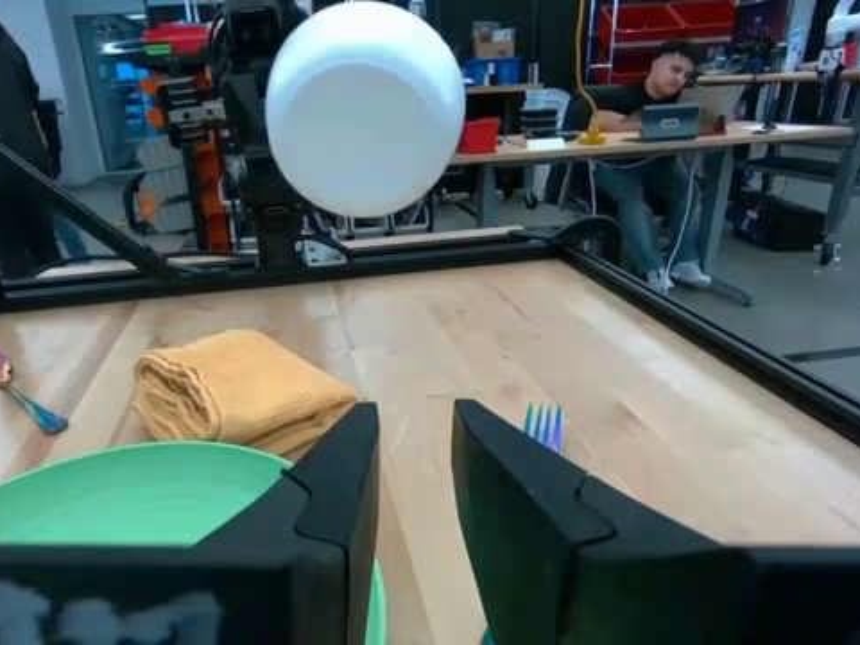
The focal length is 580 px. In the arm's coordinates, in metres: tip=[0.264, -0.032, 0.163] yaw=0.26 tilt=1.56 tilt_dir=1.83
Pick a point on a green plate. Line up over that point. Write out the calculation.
Green plate: pixel (149, 493)
Where the gripper would land: below the picture
Error right in the picture ≈ -0.141 m
Error up in the picture ≈ 0.179 m
Picture right, in the arm's axes = (cos(yaw), sin(yaw)) = (cos(0.26), sin(0.26)) = (0.966, 0.257)
Picture up, in the arm's axes = (-sin(yaw), cos(yaw)) = (-0.257, 0.966)
Move = error right × picture right + error up × picture up = -0.141 × (0.966, 0.257) + 0.179 × (-0.257, 0.966) = (-0.182, 0.137) m
New position = tip + move = (0.264, -0.032) + (-0.182, 0.137) = (0.082, 0.105) m
Distance to move = √((-0.182)² + 0.137²) = 0.228 m
Already lined up (within 0.02 m)? 0.228 ≥ 0.02, so no
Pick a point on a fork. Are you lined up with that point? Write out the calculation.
Fork: pixel (543, 414)
Where the gripper would land: below the picture
Error right in the picture ≈ 0.109 m
Error up in the picture ≈ 0.255 m
Picture right, in the arm's axes = (cos(yaw), sin(yaw)) = (cos(0.26), sin(0.26)) = (0.966, 0.257)
Picture up, in the arm's axes = (-sin(yaw), cos(yaw)) = (-0.257, 0.966)
Move = error right × picture right + error up × picture up = 0.109 × (0.966, 0.257) + 0.255 × (-0.257, 0.966) = (0.040, 0.274) m
New position = tip + move = (0.264, -0.032) + (0.040, 0.274) = (0.304, 0.242) m
Distance to move = √(0.040² + 0.274²) = 0.277 m
Lined up (within 0.02 m)? 0.277 ≥ 0.02, so no
